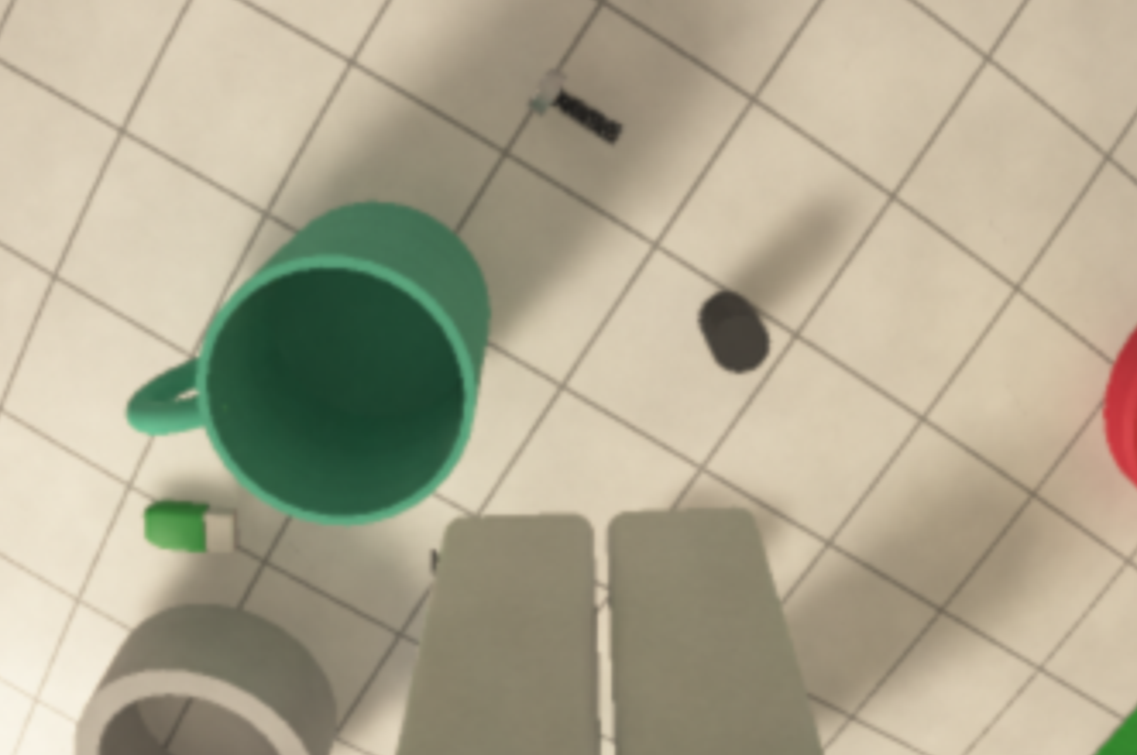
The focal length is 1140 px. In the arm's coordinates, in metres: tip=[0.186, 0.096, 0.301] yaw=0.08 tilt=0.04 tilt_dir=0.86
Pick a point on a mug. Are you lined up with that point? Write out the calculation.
Mug: at (338, 368)
Going straight down, the gripper lands at: (562, 164)
Gap right in the image ~ -0.079 m
Gap up in the image ~ -0.065 m
Image right, in the arm's axes = (cos(yaw), sin(yaw)) = (cos(0.08), sin(0.08)) = (0.997, 0.080)
Image up, in the arm's axes = (-sin(yaw), cos(yaw)) = (-0.080, 0.997)
Move = gap right * image right + gap up * image up = -0.079 * (0.997, 0.080) + (-0.065) * (-0.080, 0.997) = (-0.074, -0.071) m
Target = tip + move = (0.186, 0.096) + (-0.074, -0.071) = (0.112, 0.025) m
Distance to move = sqrt((-0.074)**2 + (-0.071)**2) = 0.103 m
Lined up (within 0.02 m)? 0.103 >= 0.02, so no
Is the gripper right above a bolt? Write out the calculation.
Bolt: at (571, 108)
Going straight down, the gripper lands at: (562, 164)
Gap right in the image ~ 0.004 m
Gap up in the image ~ 0.020 m
Image right, in the arm's axes = (cos(yaw), sin(yaw)) = (cos(0.08), sin(0.08)) = (0.997, 0.080)
Image up, in the arm's axes = (-sin(yaw), cos(yaw)) = (-0.080, 0.997)
Move = gap right * image right + gap up * image up = 0.004 * (0.997, 0.080) + 0.020 * (-0.080, 0.997) = (0.002, 0.020) m
Target = tip + move = (0.186, 0.096) + (0.002, 0.020) = (0.188, 0.116) m
Distance to move = sqrt(0.002**2 + 0.020**2) = 0.02010 m
Lined up (within 0.02 m)? 0.02010 >= 0.02, so no
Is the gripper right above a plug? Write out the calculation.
Plug: at (190, 526)
Going straight down, the gripper lands at: (562, 164)
Gap right in the image ~ -0.141 m
Gap up in the image ~ -0.120 m
Image right, in the arm's axes = (cos(yaw), sin(yaw)) = (cos(0.08), sin(0.08)) = (0.997, 0.080)
Image up, in the arm's axes = (-sin(yaw), cos(yaw)) = (-0.080, 0.997)
Move = gap right * image right + gap up * image up = -0.141 * (0.997, 0.080) + (-0.120) * (-0.080, 0.997) = (-0.131, -0.131) m
Target = tip + move = (0.186, 0.096) + (-0.131, -0.131) = (0.055, -0.035) m
Distance to move = sqrt((-0.131)**2 + (-0.131)**2) = 0.185 m
Lined up (within 0.02 m)? 0.185 >= 0.02, so no
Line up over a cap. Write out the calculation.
Cap: at (733, 331)
Going straight down, the gripper lands at: (562, 164)
Gap right in the image ~ 0.051 m
Gap up in the image ~ -0.050 m
Image right, in the arm's axes = (cos(yaw), sin(yaw)) = (cos(0.08), sin(0.08)) = (0.997, 0.080)
Image up, in the arm's axes = (-sin(yaw), cos(yaw)) = (-0.080, 0.997)
Move = gap right * image right + gap up * image up = 0.051 * (0.997, 0.080) + (-0.050) * (-0.080, 0.997) = (0.055, -0.046) m
Target = tip + move = (0.186, 0.096) + (0.055, -0.046) = (0.241, 0.050) m
Distance to move = sqrt(0.055**2 + (-0.046)**2) = 0.072 m
Lined up before the move (within 0.02 m)? 0.072 >= 0.02, so no
